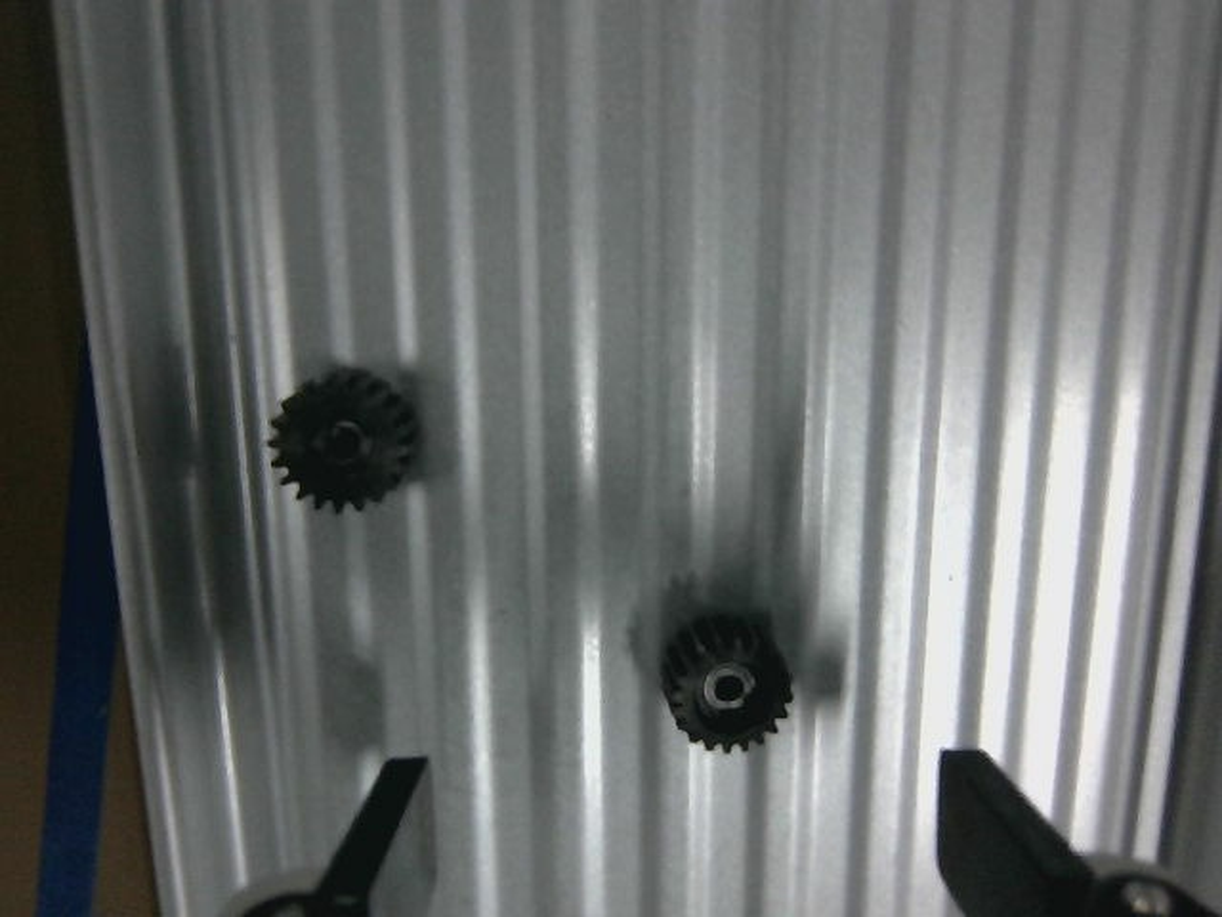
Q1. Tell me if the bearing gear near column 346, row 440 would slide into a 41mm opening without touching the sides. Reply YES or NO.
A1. YES

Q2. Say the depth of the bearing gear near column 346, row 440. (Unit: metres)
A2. Looks like 0.137m.

